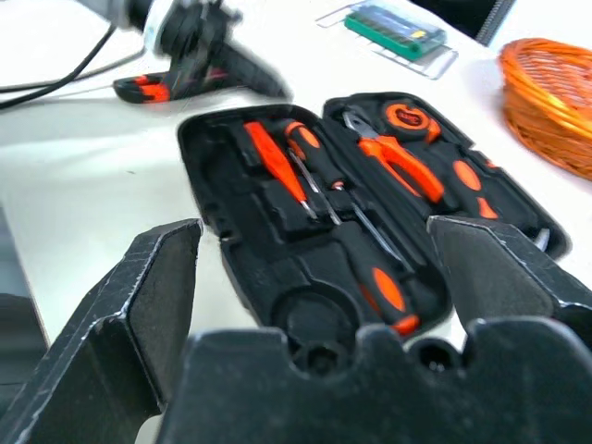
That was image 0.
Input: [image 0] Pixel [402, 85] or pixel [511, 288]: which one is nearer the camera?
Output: pixel [511, 288]
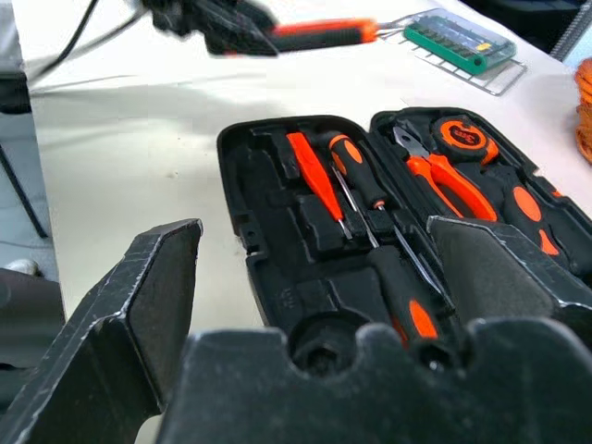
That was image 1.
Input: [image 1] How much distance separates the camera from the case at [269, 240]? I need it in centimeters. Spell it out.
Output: twenty-four centimetres
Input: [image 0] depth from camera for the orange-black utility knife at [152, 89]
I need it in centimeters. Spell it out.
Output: thirty-four centimetres
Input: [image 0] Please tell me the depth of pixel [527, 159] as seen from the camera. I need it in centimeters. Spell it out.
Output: forty-one centimetres
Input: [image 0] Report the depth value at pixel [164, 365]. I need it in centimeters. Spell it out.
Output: seven centimetres
